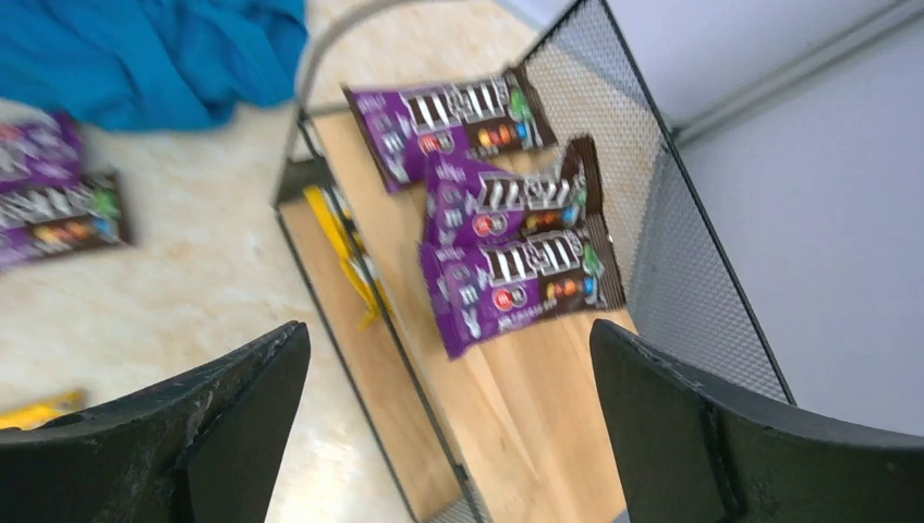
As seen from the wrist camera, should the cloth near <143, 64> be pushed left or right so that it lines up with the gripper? Right
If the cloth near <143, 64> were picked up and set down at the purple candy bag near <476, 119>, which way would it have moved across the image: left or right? Right
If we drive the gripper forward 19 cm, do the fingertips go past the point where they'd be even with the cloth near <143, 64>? Nope
